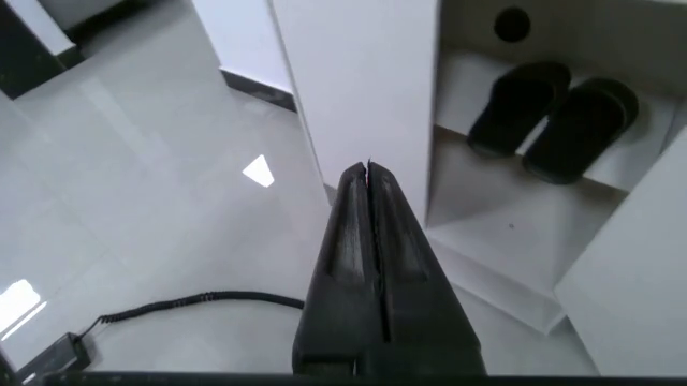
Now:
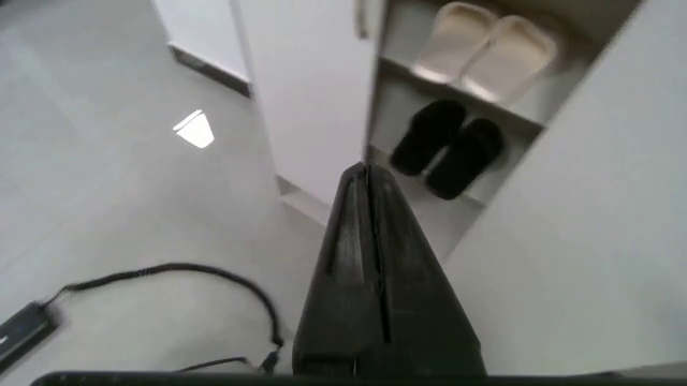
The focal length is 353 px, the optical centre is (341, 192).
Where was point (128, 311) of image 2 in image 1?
[162, 346]
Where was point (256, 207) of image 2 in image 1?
[306, 228]
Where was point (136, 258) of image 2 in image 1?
[177, 286]
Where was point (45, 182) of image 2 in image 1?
[100, 209]
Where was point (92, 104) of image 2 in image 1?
[151, 133]
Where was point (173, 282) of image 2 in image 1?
[212, 313]
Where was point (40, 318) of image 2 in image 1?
[73, 352]
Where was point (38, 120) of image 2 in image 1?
[102, 151]
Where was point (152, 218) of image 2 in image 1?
[197, 242]
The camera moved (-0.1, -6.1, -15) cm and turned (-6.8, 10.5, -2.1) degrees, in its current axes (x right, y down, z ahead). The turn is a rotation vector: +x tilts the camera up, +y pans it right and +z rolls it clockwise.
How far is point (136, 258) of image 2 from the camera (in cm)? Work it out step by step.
In image 1: (177, 286)
Lens distortion: small
Corrected for the turn = (177, 286) rotated by (6.8, -10.5, 2.1) degrees = (92, 242)
Shift in x = 92 − 136 = -44 px
Pixels from centre = 92 − 341 = -249 px
Depth = (focal length × move right − pixels from centre × move ahead) ÷ shift = (353 × (-0.1) − (-249) × (-15)) ÷ (-44) = (-35.3 − 3735) ÷ (-44) = -3770.3 ÷ (-44) = 85.7 cm
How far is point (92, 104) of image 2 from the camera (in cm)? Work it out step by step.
In image 1: (151, 133)
Lens distortion: small
Corrected for the turn = (151, 133) rotated by (6.8, -10.5, 2.1) degrees = (53, 68)
Shift in x = 53 − 92 = -39 px
Pixels from centre = 53 − 341 = -288 px
Depth = (focal length × move right − pixels from centre × move ahead) ÷ shift = (353 × (-0.1) − (-288) × (-15)) ÷ (-39) = (-35.3 − 4320) ÷ (-39) = -4355.3 ÷ (-39) = 111.7 cm
